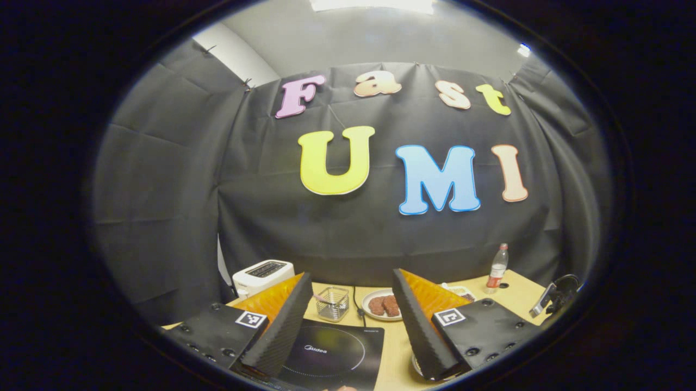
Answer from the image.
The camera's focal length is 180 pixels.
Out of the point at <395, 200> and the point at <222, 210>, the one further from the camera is the point at <222, 210>.
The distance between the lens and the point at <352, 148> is 0.719 m.
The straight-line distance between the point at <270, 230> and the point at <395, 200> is 0.594 m.
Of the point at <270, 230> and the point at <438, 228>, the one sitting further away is the point at <270, 230>.
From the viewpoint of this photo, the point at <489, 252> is 0.572 m away.
